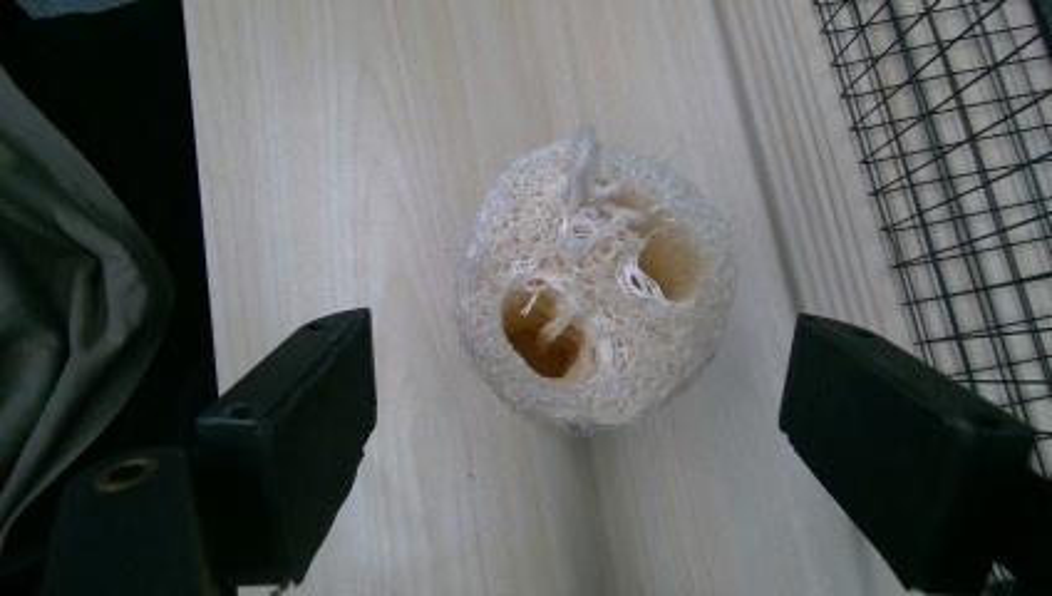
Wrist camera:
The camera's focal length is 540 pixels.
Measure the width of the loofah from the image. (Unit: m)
0.057
